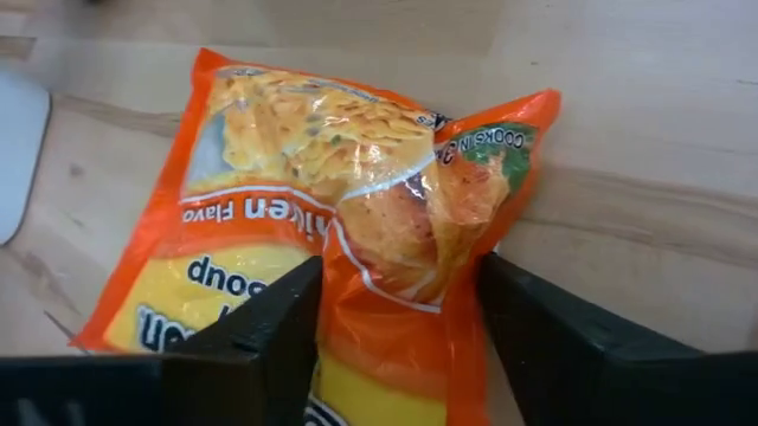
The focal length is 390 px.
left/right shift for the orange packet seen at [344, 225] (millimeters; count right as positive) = -19
